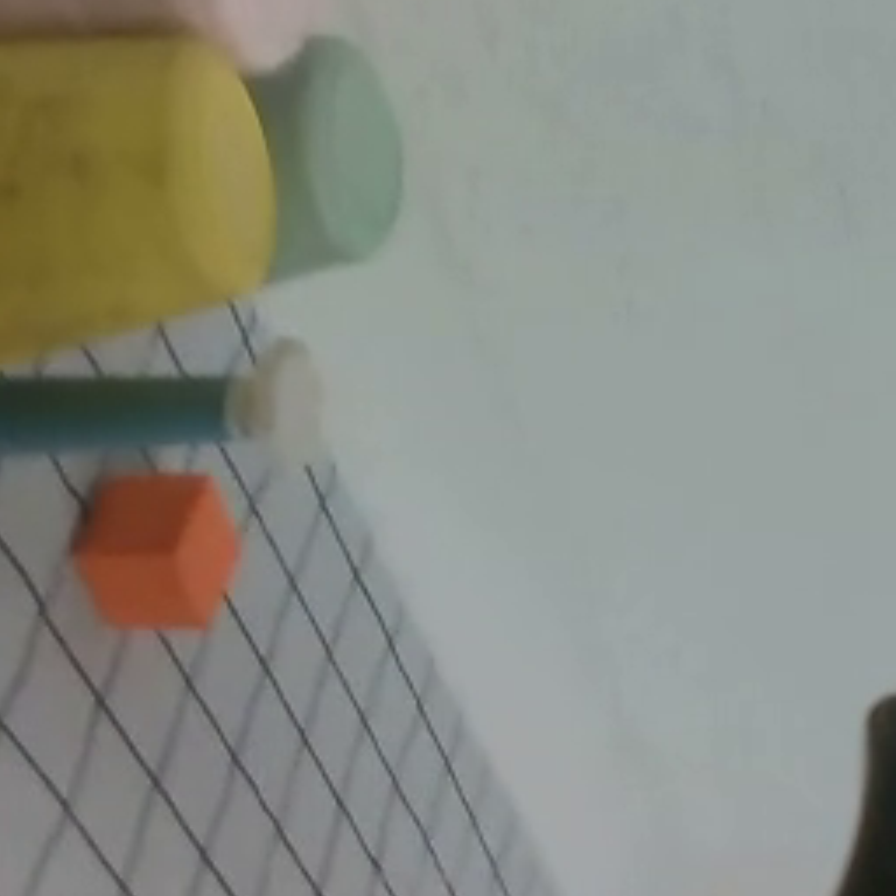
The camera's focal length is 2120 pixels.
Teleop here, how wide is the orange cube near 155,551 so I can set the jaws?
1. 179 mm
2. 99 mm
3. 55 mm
3
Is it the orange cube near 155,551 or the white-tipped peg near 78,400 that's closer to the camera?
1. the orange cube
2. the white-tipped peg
2
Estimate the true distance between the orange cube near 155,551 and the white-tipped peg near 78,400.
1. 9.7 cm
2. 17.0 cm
2
